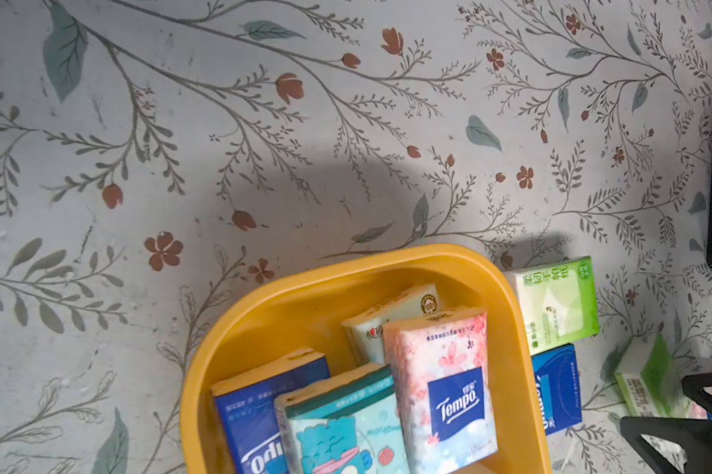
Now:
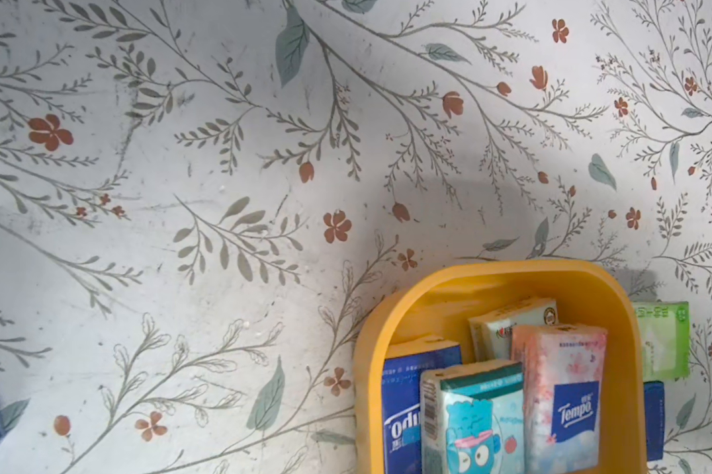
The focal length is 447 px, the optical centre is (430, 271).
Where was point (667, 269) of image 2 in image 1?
[571, 223]
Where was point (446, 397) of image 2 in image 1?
[294, 425]
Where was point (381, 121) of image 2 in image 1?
[200, 121]
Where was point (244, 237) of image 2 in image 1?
[43, 285]
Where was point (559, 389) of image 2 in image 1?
[434, 385]
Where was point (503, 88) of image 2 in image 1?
[350, 59]
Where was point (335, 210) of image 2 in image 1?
[159, 233]
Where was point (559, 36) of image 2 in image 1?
out of view
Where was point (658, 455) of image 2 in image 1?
[577, 418]
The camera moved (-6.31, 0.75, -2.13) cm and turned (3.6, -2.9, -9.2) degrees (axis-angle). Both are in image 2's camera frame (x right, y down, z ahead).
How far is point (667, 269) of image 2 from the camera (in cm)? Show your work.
In image 1: (571, 223)
Lens distortion: small
With the camera's turn undone = (571, 223) rotated by (-3.6, 2.9, 9.2) degrees = (599, 276)
Disparity in x = 599 - 667 = -68 px
Pixels from centre = 599 - 430 = 169 px
Depth = (focal length × move right - pixels from centre × move ahead) / disparity = (447 × (-6.31) - 169 × (-2.13)) / (-68) = (-2820.57 - (-359.97)) / (-68) = -2460.6 / (-68) = 36.2 cm
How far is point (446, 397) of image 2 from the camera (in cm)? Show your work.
In image 1: (294, 425)
Lens distortion: small, but non-square pixels can throw off triangulation
Depth by eye ≈ 20.2 cm
